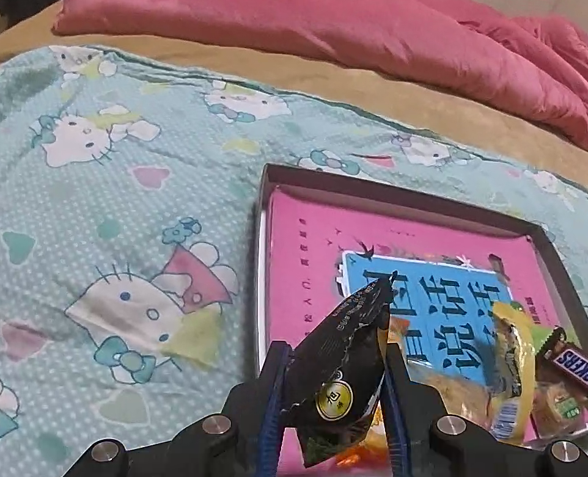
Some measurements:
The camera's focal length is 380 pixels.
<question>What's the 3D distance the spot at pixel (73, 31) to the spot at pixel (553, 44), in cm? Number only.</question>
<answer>114.7</answer>
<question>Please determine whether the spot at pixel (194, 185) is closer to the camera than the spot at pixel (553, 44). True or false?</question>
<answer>True</answer>
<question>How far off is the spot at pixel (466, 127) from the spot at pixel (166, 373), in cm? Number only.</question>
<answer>52.8</answer>
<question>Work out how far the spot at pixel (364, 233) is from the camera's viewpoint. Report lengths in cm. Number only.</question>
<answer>30.5</answer>
